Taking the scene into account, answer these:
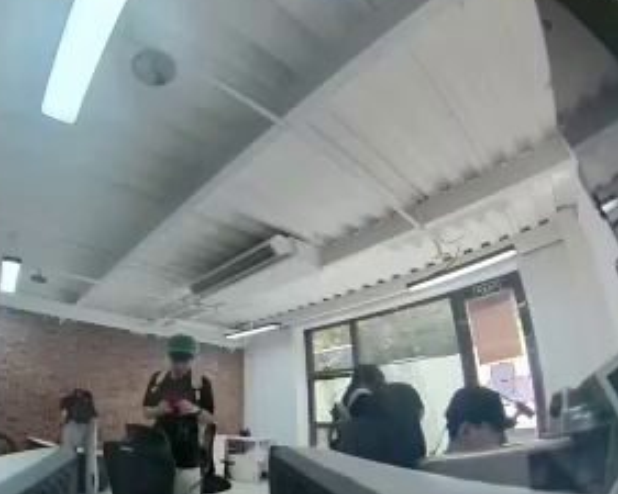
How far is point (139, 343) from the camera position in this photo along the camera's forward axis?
4.772 meters

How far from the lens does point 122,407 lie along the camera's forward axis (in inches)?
160.75

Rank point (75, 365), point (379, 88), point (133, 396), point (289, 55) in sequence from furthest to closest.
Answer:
1. point (133, 396)
2. point (75, 365)
3. point (379, 88)
4. point (289, 55)

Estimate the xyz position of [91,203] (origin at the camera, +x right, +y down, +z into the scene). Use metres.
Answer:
(-1.836, -0.433, 2.447)

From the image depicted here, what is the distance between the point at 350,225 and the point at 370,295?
1.939 meters

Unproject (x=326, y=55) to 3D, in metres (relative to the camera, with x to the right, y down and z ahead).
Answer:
(0.145, -1.028, 1.764)

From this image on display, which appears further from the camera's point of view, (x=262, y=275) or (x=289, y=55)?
(x=262, y=275)

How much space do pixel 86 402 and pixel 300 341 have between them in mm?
3569

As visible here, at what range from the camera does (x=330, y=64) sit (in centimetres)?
172.9

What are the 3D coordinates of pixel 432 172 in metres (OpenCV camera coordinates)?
(1.039, -0.619, 2.907)

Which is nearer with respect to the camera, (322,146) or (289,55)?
(289,55)

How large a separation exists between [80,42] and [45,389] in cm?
452.4

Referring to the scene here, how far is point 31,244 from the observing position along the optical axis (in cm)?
276.2

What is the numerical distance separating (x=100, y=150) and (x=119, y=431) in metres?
4.198

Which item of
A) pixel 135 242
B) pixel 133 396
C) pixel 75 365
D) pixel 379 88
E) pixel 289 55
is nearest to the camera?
pixel 289 55

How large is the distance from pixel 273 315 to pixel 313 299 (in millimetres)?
857

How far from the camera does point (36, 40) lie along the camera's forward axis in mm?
1210

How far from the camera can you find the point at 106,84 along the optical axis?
1587mm

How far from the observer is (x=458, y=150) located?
8.854 ft

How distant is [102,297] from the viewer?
409.1 cm

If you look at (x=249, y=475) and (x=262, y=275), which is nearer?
(x=262, y=275)

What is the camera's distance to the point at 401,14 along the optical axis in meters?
1.531

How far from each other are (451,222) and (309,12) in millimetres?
2740
